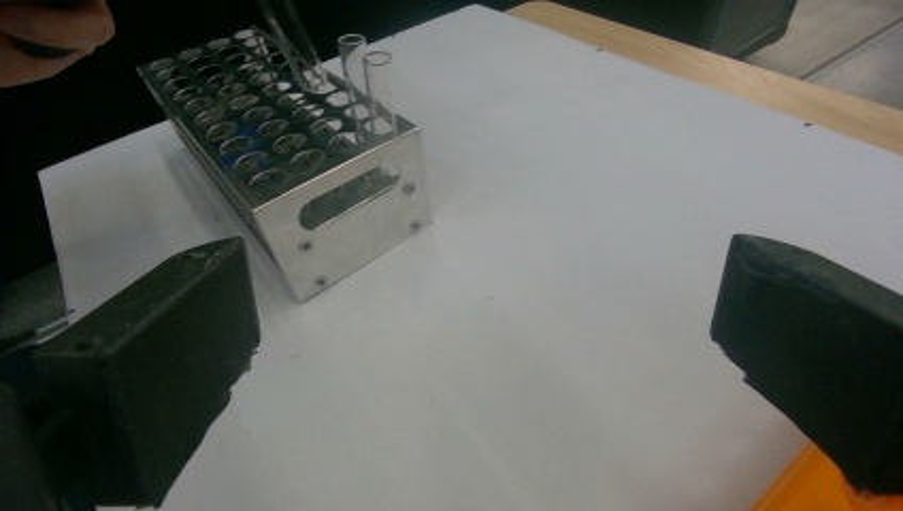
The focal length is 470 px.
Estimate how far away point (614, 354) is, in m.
0.233
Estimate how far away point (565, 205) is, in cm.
31.1
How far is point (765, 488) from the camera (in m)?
0.185
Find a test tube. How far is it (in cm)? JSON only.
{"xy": [378, 58], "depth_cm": 23.6}
